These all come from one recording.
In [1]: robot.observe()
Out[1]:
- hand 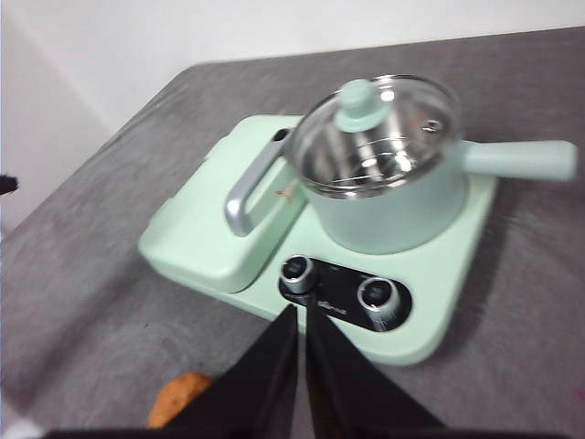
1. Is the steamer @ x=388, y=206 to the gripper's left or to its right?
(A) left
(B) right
B
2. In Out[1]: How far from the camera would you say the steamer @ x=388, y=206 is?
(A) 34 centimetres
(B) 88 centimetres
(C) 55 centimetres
A
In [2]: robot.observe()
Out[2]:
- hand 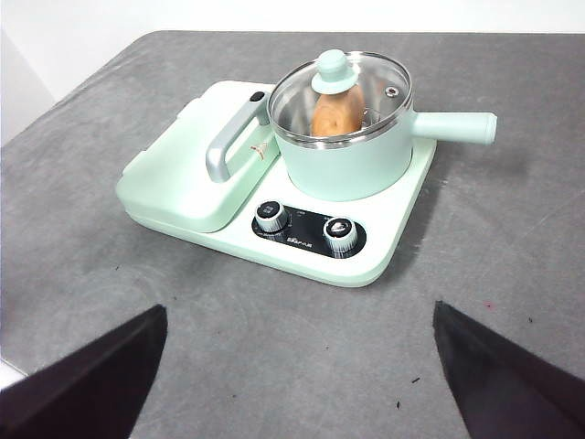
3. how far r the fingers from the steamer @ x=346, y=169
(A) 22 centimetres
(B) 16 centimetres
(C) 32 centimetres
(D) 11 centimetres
C
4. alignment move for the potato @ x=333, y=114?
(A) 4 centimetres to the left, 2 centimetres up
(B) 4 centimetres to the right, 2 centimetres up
B
